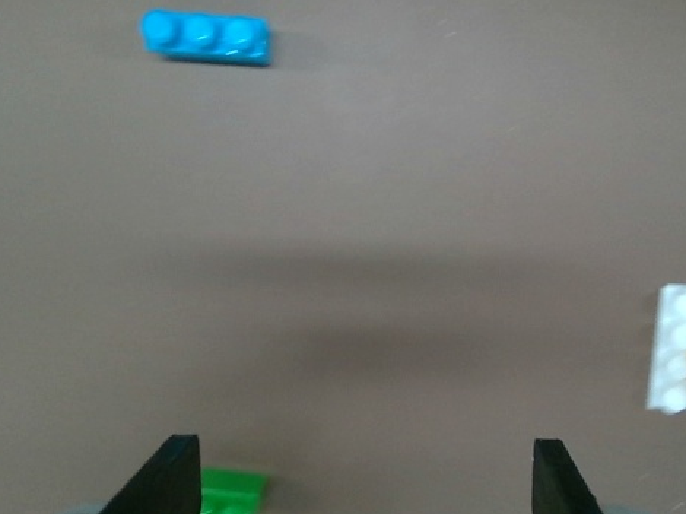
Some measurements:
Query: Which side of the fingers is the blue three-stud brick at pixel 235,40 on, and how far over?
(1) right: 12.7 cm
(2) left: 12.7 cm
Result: 2
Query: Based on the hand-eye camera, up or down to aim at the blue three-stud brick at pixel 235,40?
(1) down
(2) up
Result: 2
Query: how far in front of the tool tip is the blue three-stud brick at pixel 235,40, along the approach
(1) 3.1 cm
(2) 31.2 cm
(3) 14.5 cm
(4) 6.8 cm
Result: 2
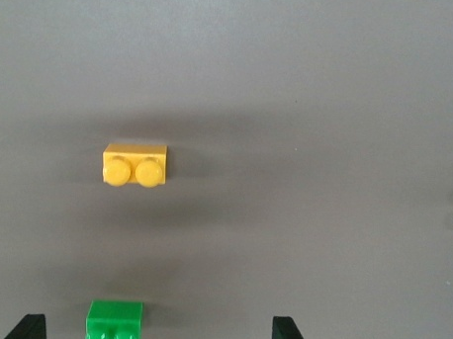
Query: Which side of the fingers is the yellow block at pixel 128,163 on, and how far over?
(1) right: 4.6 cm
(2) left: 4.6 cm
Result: 2
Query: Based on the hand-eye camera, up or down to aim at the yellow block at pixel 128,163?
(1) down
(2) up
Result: 2
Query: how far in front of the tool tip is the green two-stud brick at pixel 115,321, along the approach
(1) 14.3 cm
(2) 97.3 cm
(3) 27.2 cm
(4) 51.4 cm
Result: 3
